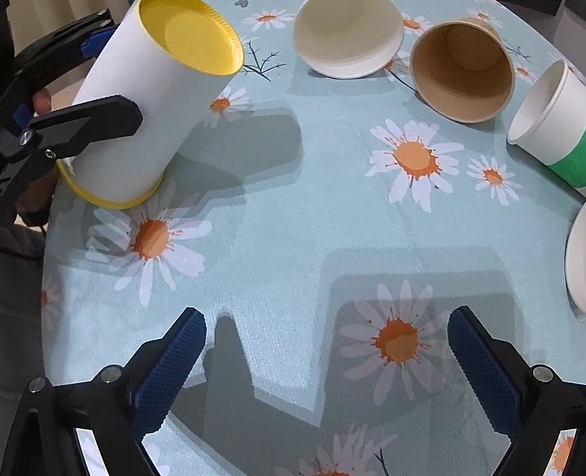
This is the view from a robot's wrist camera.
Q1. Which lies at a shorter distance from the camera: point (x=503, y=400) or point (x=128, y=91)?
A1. point (x=503, y=400)

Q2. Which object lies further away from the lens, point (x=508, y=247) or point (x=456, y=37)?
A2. point (x=456, y=37)

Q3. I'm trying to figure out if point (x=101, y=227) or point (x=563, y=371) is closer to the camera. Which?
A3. point (x=563, y=371)

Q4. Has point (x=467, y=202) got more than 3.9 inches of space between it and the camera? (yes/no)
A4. yes

